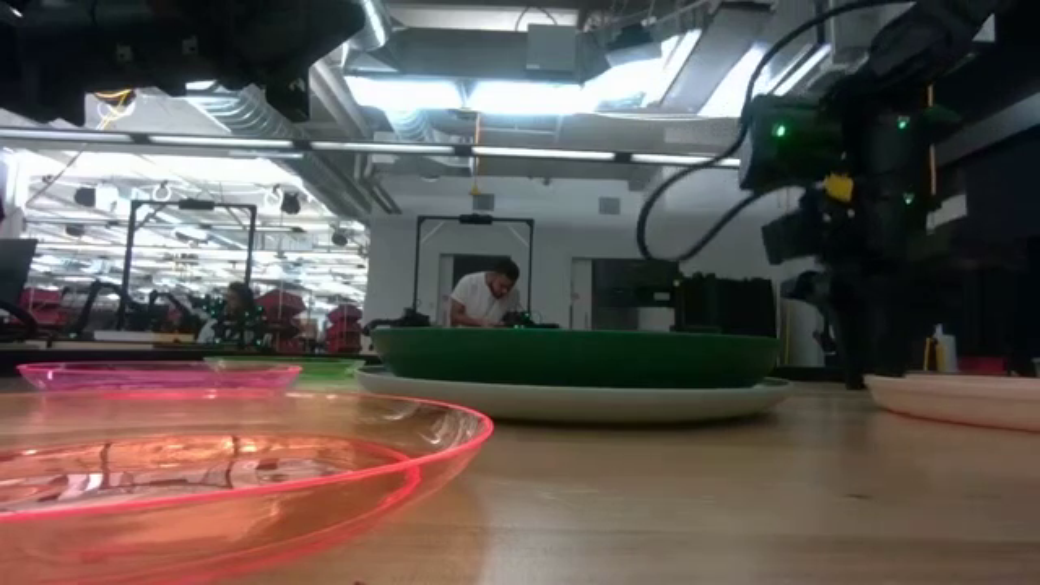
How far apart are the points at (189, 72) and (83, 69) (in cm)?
6.2
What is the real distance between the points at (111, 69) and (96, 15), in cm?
3.0
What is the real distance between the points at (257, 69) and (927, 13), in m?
0.482
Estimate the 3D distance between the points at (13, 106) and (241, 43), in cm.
19.0
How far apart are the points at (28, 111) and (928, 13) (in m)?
0.650
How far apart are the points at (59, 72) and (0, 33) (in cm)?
4.6
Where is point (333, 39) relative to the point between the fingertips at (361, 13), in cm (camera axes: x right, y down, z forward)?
-1.9, 1.5, 0.3
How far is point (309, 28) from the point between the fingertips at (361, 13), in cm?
3.5
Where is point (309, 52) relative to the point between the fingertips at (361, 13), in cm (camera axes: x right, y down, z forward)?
-3.6, 2.3, 0.5
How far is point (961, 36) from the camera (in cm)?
38.4
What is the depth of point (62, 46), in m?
0.325
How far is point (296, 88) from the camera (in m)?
0.427
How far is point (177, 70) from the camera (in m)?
0.340
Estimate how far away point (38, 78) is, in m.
0.332
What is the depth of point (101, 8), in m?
0.322
